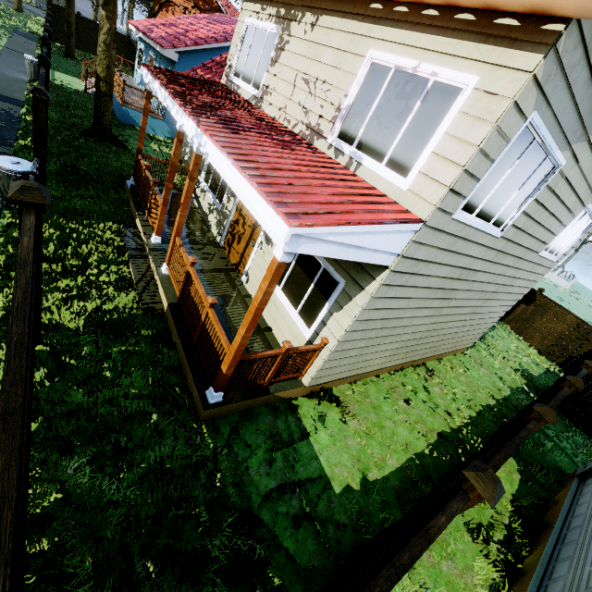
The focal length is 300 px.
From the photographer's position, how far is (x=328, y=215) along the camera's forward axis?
126 inches

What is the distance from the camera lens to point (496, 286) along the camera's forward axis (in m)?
7.36

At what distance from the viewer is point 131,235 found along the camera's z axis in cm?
728

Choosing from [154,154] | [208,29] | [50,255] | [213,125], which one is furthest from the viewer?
[208,29]

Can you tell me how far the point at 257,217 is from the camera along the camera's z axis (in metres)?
3.33

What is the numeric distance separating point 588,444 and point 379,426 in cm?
852

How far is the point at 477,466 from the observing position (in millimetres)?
2900

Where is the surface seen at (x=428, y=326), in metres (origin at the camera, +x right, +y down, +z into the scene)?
(3.08, 0.72, 6.86)

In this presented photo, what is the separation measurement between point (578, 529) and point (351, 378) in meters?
4.51

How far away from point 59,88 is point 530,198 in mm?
20163

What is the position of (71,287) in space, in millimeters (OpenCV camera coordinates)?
(-4215, -165, 5562)

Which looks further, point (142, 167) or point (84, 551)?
point (142, 167)

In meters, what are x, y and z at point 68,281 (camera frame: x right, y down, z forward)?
(-4.28, -0.27, 5.58)

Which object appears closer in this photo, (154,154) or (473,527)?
(473,527)

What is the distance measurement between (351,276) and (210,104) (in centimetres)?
453

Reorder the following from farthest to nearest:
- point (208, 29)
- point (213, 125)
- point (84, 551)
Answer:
point (208, 29) → point (213, 125) → point (84, 551)

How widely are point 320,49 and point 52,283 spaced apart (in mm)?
6486

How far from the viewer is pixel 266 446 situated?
472 cm

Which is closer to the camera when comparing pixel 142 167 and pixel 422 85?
pixel 422 85

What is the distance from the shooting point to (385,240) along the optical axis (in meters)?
3.72

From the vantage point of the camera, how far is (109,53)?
399 inches

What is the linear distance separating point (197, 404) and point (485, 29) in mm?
6054

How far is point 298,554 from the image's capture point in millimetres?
3773
